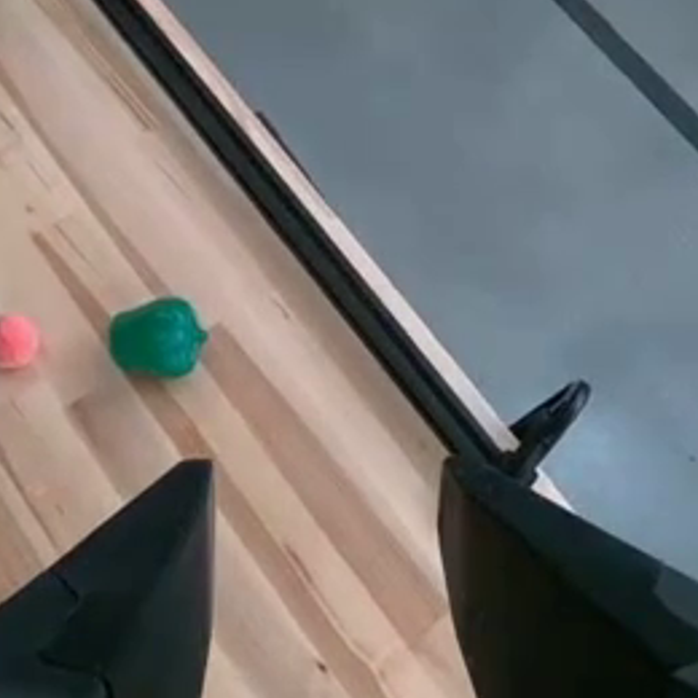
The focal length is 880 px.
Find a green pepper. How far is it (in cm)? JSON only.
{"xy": [159, 339], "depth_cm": 51.1}
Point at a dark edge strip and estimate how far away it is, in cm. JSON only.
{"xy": [438, 406], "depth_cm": 55.1}
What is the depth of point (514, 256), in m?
1.670
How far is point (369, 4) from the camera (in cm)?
187.8
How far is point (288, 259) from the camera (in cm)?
58.9
